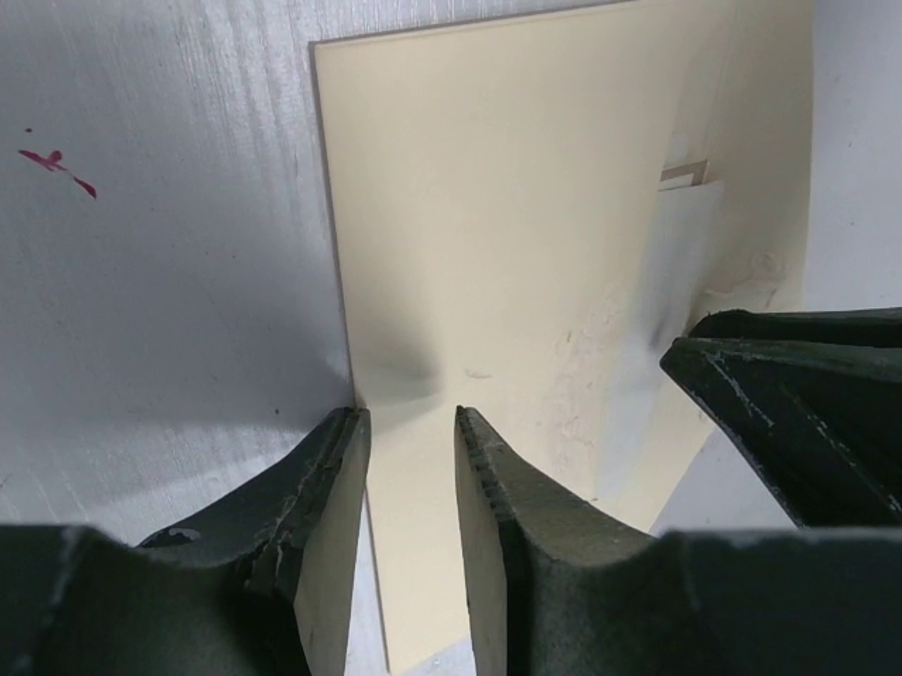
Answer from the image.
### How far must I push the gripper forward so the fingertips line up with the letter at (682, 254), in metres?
About 0.060 m

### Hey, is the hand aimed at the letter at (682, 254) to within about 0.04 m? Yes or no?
No

